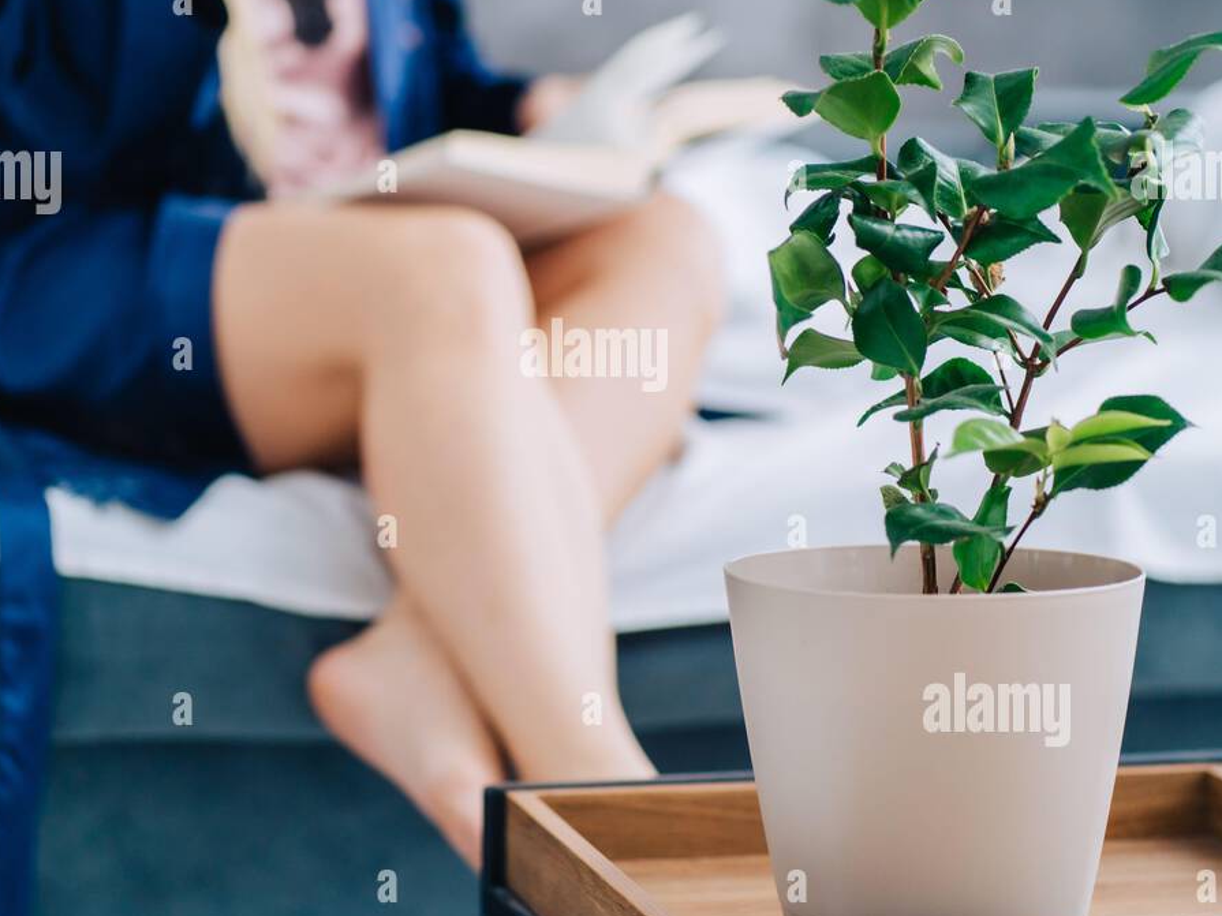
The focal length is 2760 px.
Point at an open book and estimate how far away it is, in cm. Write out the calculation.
Position in the image: (586, 142)
Edges: (333, 198), (777, 81)
Apparent size = √((777 − 333)² + (198 − 81)²) = 459 px
Actual size ≈ 30.0 cm
Depth = focal length × actual size / apparent size = 2760 × 30.0 / 459 = 180.4 cm
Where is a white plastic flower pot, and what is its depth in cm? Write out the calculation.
Position in the image: (933, 735)
Edges: (742, 692), (1114, 774)
Apparent size = √((1114 − 742)² + (774 − 692)²) = 381 px
Actual size ≈ 13.5 cm
Depth = focal length × actual size / apparent size = 2760 × 13.5 / 381 = 97.8 cm
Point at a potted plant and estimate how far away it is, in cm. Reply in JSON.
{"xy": [996, 632], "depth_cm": 96.1}
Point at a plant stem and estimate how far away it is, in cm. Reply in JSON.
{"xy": [882, 174], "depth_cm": 99.2}
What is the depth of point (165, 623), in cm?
162.0
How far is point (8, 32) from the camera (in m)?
1.77
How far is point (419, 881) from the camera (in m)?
1.70
